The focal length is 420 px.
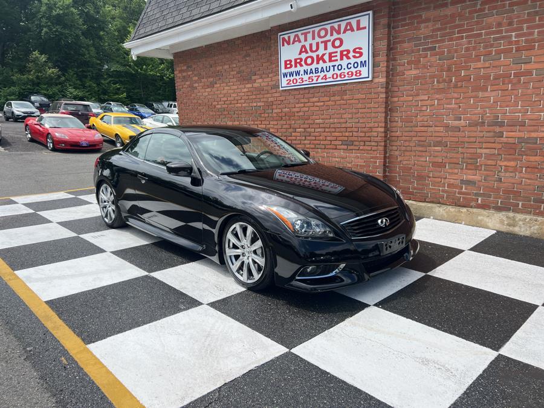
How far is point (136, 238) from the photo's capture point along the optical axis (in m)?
5.44

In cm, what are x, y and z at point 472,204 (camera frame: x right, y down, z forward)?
(291, 1, 602)

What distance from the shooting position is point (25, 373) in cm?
260

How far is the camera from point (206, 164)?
4379mm

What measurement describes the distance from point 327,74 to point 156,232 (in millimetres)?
4305

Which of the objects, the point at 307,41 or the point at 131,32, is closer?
the point at 307,41

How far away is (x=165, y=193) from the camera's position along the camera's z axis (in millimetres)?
4699

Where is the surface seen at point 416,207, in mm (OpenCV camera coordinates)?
(2277, 57, 6574)

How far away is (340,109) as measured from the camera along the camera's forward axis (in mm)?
7328

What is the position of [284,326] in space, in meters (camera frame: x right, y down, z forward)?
(0.10, 0.94, 3.20)

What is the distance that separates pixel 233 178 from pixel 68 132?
1382cm

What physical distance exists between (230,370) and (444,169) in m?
4.87

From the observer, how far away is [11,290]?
12.5 feet

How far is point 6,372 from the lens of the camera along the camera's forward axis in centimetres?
261

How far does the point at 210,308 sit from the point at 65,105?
21.4m

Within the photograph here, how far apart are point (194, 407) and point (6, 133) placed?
22.0m

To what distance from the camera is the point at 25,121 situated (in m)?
17.9

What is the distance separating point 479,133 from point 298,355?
14.8 ft

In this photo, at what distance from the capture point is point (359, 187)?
418 cm

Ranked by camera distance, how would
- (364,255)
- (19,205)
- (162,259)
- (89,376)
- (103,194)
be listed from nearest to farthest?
(89,376) → (364,255) → (162,259) → (103,194) → (19,205)

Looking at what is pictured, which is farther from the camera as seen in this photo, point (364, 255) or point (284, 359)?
point (364, 255)

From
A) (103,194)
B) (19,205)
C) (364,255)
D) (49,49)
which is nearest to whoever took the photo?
(364,255)

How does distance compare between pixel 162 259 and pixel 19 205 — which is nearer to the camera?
pixel 162 259
